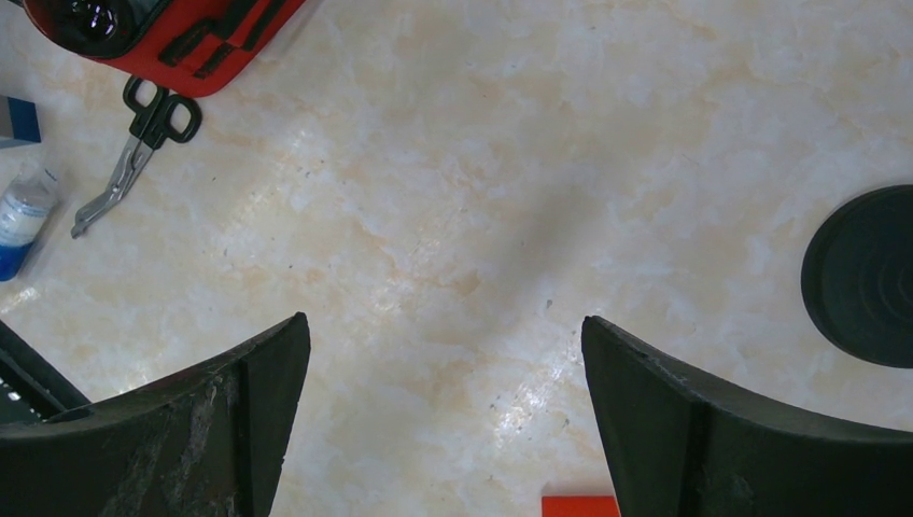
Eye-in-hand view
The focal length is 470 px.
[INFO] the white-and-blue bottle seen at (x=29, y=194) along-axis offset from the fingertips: 181mm
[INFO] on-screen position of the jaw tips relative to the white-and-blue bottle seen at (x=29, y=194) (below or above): Below
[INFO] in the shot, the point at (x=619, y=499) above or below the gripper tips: Below
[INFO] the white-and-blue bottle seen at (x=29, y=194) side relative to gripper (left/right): Left
